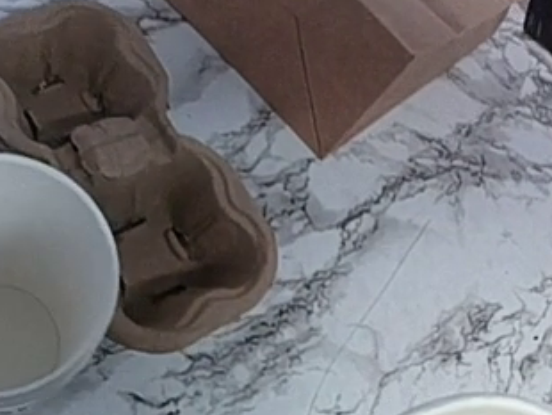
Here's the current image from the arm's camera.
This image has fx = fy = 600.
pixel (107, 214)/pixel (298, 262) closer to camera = pixel (107, 214)
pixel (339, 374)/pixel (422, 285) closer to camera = pixel (339, 374)
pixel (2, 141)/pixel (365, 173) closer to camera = pixel (2, 141)
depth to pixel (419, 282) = 0.414 m
